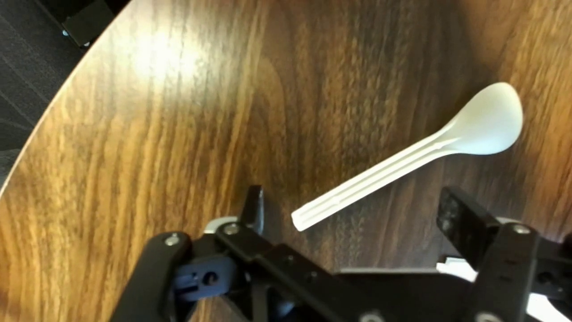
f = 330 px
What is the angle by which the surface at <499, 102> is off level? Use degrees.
17°

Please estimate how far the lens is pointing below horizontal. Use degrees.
73°

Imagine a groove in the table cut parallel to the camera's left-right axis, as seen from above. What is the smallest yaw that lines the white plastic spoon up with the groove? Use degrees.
25°

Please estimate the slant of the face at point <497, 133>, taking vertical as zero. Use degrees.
82°

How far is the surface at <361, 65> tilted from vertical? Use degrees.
90°

